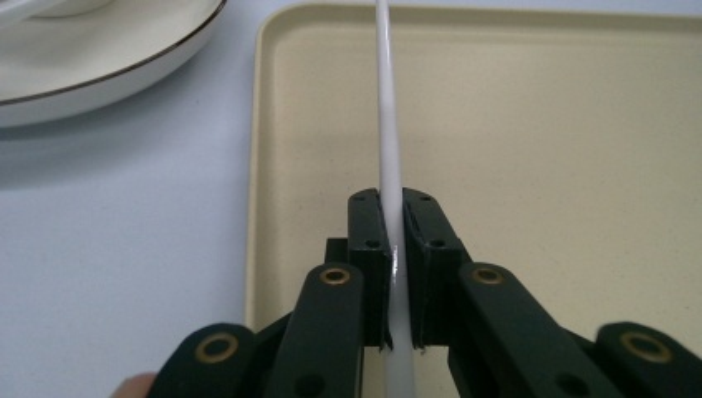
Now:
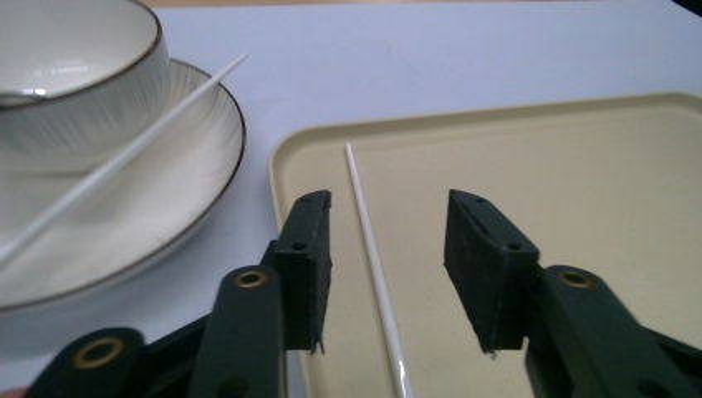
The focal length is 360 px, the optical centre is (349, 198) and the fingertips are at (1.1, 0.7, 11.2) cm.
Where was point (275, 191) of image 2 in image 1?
[259, 71]
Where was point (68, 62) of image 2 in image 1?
out of view
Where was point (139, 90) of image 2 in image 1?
out of view
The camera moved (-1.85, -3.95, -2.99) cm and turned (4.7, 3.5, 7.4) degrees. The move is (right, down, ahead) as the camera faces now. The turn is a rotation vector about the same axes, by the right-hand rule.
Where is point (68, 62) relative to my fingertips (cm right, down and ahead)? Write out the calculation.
Same point in image 1: out of view, so can't triangulate
Depth ≈ 20.8 cm
Right of the camera ≈ -16.4 cm
Down from the camera ≈ -8.0 cm
From the fingertips = (right, down, depth) - fingertips = (-16.4, -8.0, 20.8) - (1.1, 0.7, 11.2) = (-17.5, -8.7, 9.6) cm
Between the fingers? no
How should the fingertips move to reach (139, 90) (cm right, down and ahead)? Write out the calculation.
Same point in image 1: out of view, so can't triangulate
Depth ≈ 16.8 cm
Right of the camera = (x - centre x) * depth / focal length = (139 - 349) * 16.8 / 360 = -9.8 cm
Down from the camera = (y - centre y) * depth / focal length = (90 - 198) * 16.8 / 360 = -5.0 cm
From the fingertips = (right, down, depth) - fingertips = (-9.8, -5.0, 16.8) - (1.1, 0.7, 11.2) = (-10.9, -5.7, 5.6) cm
Between the fingers? no
